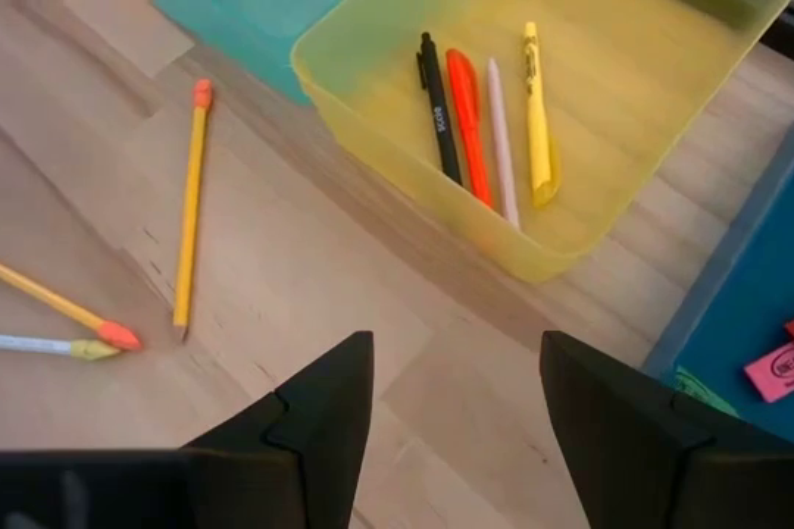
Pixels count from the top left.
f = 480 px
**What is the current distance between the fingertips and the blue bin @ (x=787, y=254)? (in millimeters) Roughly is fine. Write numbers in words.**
two hundred fifty-seven millimetres

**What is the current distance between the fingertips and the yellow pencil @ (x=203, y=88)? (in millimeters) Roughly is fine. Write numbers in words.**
three hundred one millimetres

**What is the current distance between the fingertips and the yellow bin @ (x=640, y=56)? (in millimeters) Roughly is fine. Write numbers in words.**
three hundred three millimetres

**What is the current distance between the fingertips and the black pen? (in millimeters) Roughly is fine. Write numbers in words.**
two hundred sixty-one millimetres

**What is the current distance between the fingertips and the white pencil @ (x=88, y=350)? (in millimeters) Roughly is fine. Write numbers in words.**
two hundred fifty-two millimetres

